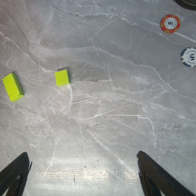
fingertip approach distance the green cube near x=62, y=78: 18.3 centimetres
claw tip to the blue poker chip near x=191, y=56 distance: 30.2 centimetres
the green cube near x=62, y=78 left/right of gripper: left
pre-approach fingertip alignment for the red poker chip near x=170, y=23: right: 19.6 centimetres, up: 11.4 centimetres
the red poker chip near x=170, y=23 distance from viewpoint: 24.9 centimetres
